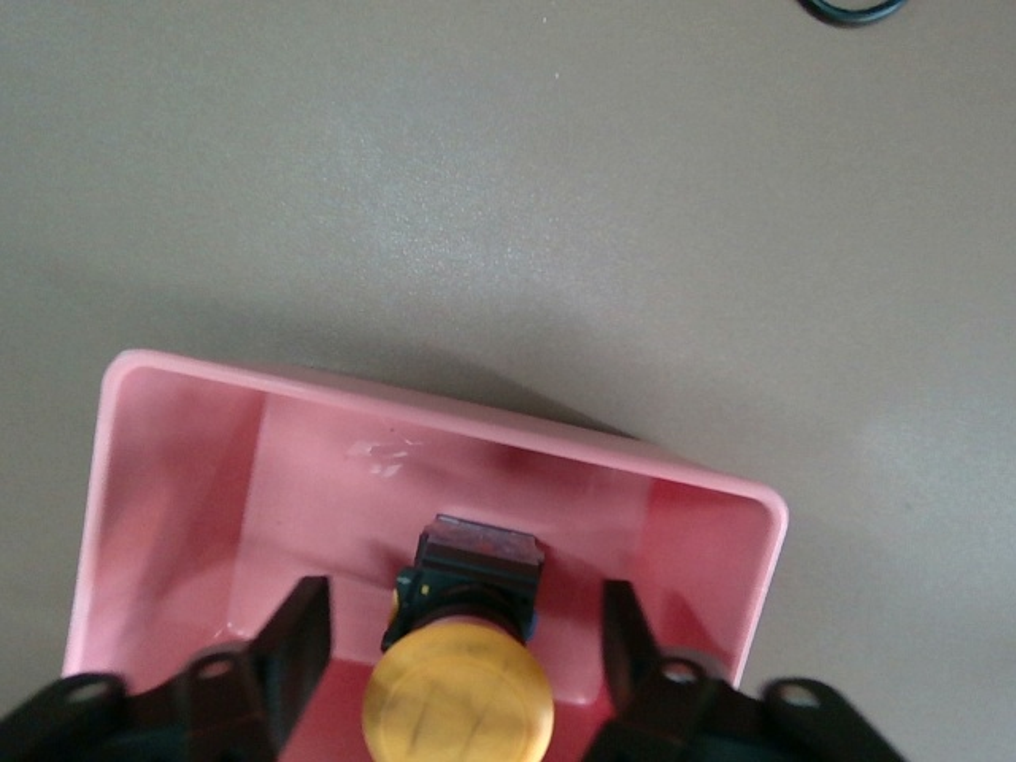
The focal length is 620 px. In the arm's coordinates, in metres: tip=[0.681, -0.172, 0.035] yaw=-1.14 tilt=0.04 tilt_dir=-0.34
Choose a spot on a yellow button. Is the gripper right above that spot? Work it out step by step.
Yellow button: pixel (457, 708)
Going straight down, the gripper lands at: (471, 607)
Gap right in the image ≈ -0.001 m
Gap up in the image ≈ 0.000 m
Image right, in the arm's axes = (cos(yaw), sin(yaw)) = (cos(-1.14), sin(-1.14)) = (0.418, -0.909)
Image up, in the arm's axes = (-sin(yaw), cos(yaw)) = (0.909, 0.418)
Move = gap right · image right + gap up · image up = -0.001 · (0.418, -0.909) + 0.000 · (0.909, 0.418) = (0.000, 0.001) m
Goal = tip + move = (0.681, -0.172) + (0.000, 0.001) = (0.681, -0.171) m
Length of the move = √(0.000² + 0.001²) = 0.001 m
Lined up (within 0.02 m)? 0.001 < 0.02, so yes
